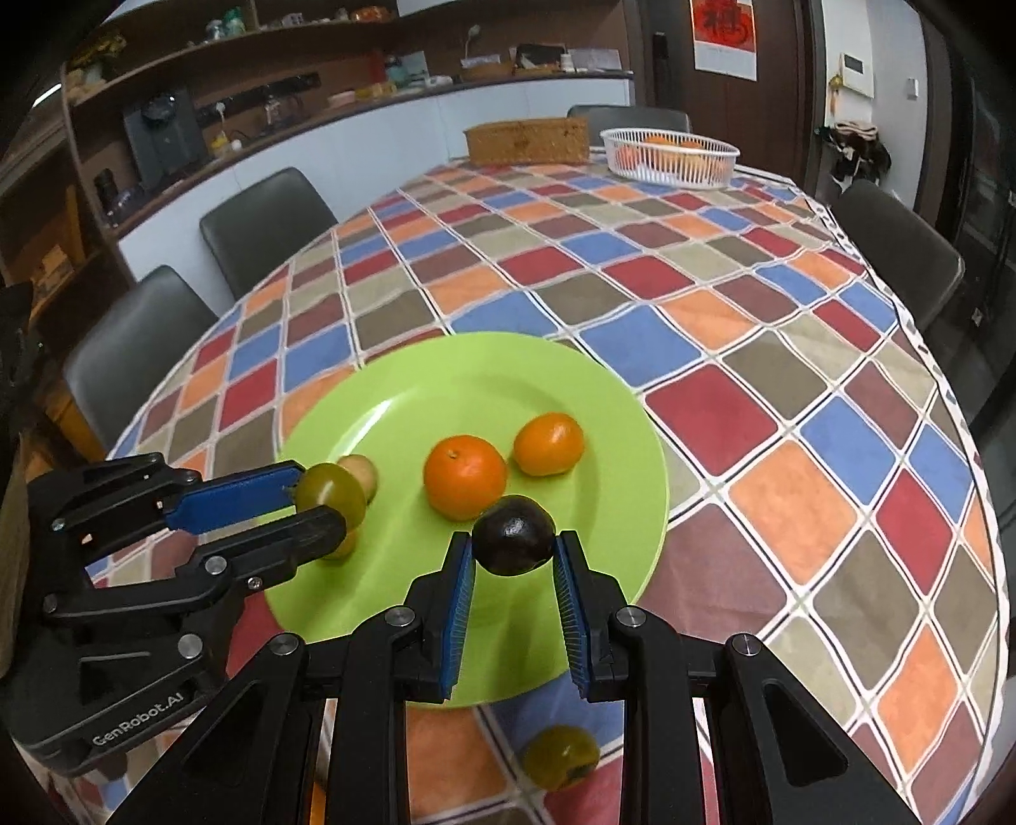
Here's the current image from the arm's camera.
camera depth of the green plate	24 cm
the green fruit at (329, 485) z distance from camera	13 cm
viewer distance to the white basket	48 cm
